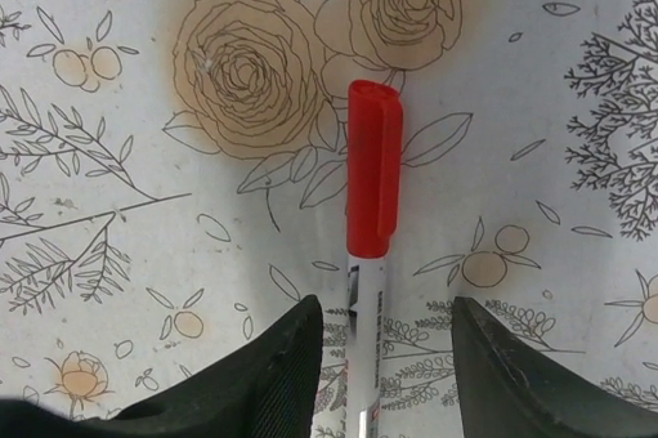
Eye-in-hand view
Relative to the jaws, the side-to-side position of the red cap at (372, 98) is 3 mm to the left.
